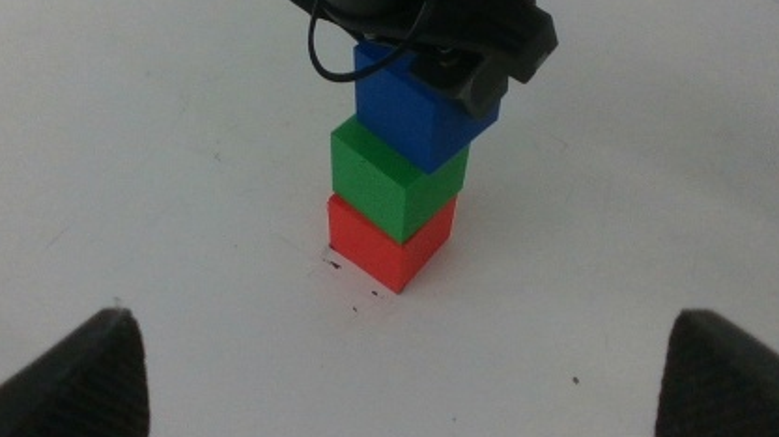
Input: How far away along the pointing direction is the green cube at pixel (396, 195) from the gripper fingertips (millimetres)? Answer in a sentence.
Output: The forward offset of the green cube at pixel (396, 195) from the gripper's fingertips along the tool axis is 261 mm.
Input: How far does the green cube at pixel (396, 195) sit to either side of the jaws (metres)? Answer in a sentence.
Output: The lateral offset of the green cube at pixel (396, 195) from the gripper fingertips is 0.013 m to the right.
